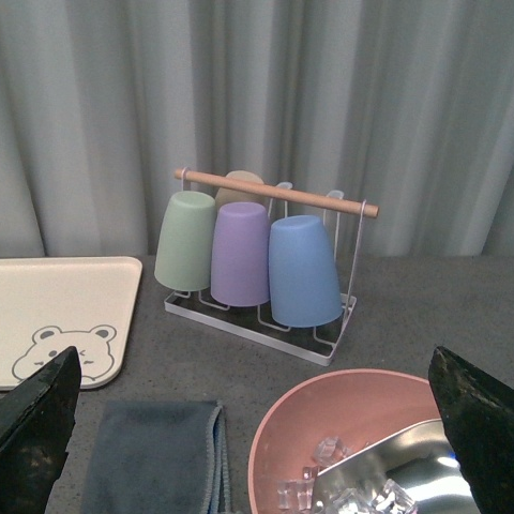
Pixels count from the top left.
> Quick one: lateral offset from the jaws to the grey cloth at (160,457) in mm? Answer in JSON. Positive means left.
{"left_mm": 54}
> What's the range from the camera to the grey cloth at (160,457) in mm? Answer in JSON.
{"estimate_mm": 378}
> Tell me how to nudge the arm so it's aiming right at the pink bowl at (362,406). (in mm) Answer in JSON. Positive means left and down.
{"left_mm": -115, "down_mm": 207}
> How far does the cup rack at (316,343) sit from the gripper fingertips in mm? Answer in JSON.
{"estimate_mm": 431}
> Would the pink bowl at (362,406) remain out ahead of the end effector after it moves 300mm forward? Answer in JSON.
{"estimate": false}
